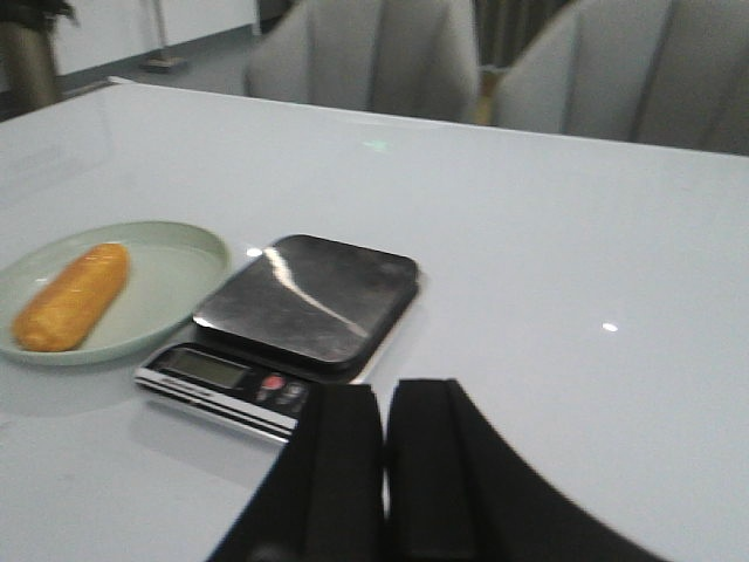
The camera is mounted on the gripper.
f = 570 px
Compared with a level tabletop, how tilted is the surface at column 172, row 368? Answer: 1 deg
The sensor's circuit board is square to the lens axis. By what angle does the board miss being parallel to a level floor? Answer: 56 deg
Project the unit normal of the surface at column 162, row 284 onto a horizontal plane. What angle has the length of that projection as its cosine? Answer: 89 deg
